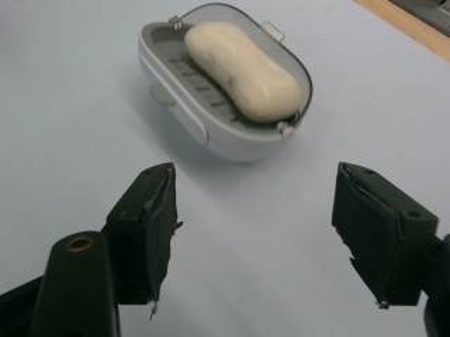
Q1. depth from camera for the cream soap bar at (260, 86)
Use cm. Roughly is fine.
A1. 19 cm.

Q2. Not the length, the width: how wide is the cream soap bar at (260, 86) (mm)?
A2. 36 mm.

